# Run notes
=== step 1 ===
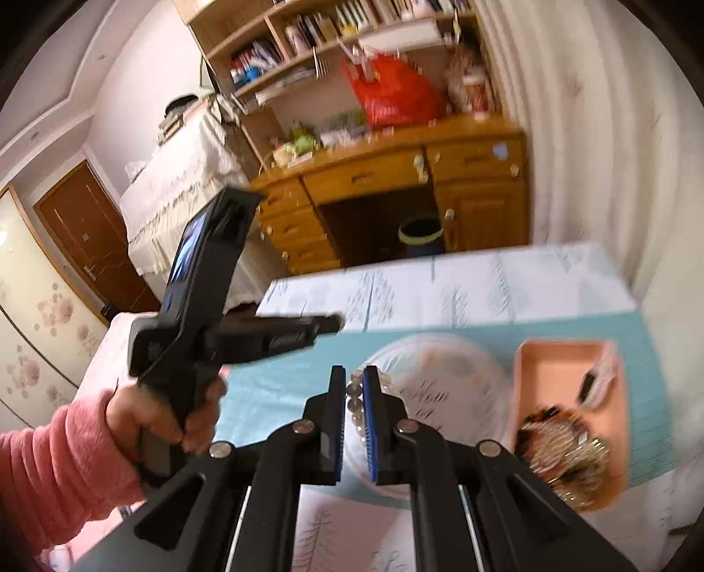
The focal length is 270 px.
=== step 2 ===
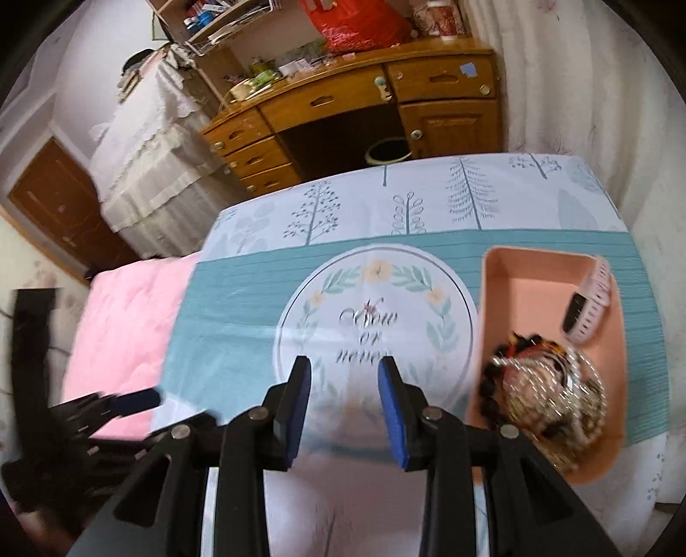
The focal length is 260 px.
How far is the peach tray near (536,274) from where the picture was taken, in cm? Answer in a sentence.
Seen from the camera, the peach tray near (536,274) lies at a depth of 19.1 centimetres.
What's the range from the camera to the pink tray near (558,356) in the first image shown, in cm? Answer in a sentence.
The pink tray near (558,356) in the first image shown sits 23.8 centimetres from the camera.
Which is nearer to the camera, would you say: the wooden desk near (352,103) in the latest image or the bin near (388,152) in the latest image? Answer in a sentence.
Of the two, the wooden desk near (352,103) in the latest image and the bin near (388,152) in the latest image, the one nearest the camera is the wooden desk.
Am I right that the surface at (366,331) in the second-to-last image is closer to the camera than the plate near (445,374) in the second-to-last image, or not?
no
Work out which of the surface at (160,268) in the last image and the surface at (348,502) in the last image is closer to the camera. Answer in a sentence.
Between the surface at (160,268) in the last image and the surface at (348,502) in the last image, the one more in the foreground is the surface at (348,502) in the last image.
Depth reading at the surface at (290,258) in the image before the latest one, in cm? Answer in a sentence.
From where the picture was taken, the surface at (290,258) in the image before the latest one is about 135.5 centimetres away.
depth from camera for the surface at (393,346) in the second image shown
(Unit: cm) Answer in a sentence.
As far as I can tell, the surface at (393,346) in the second image shown is 22.8 centimetres from the camera.
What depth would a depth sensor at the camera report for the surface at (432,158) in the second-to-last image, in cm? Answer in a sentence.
The depth of the surface at (432,158) in the second-to-last image is 77.7 centimetres.
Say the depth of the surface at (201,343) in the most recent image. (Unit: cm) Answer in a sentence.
The estimated depth of the surface at (201,343) in the most recent image from the camera is 32.4 centimetres.
